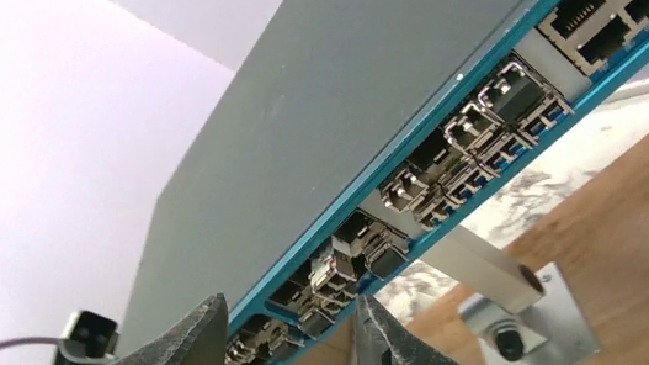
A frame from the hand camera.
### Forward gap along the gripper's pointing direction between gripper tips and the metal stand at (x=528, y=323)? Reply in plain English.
The approach depth from the fingertips to the metal stand at (x=528, y=323) is about 12.5 centimeters.

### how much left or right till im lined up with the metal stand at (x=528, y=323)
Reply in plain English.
For the fingers to line up with the metal stand at (x=528, y=323), the hand should shift 19.0 centimeters right.

